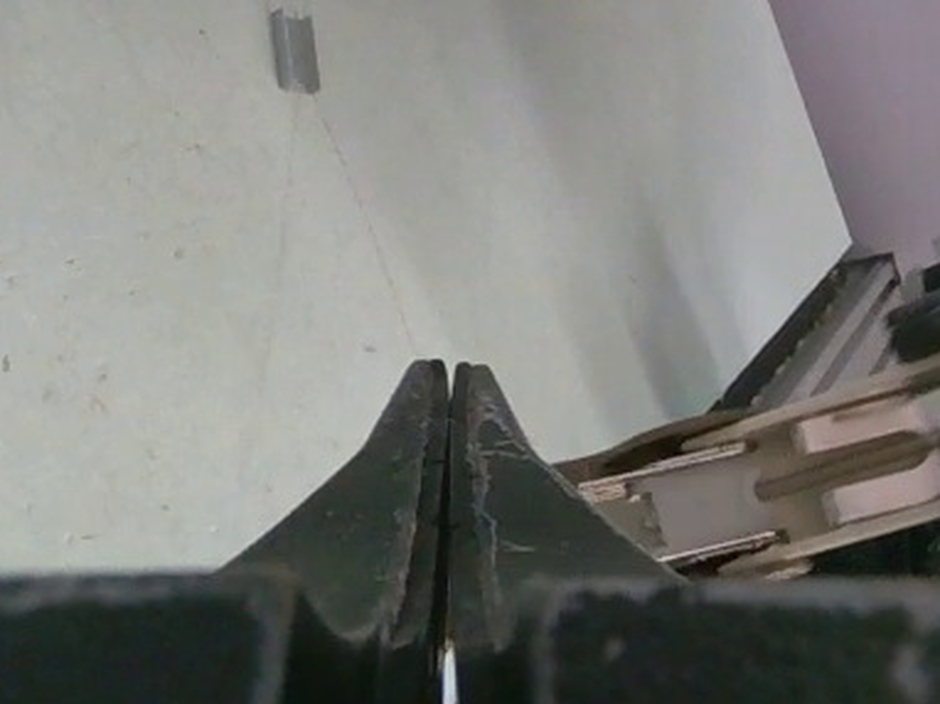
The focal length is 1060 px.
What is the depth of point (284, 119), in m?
0.337
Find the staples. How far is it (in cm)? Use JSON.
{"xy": [294, 50], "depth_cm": 34.6}
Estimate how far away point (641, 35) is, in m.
0.535
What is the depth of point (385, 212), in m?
0.364
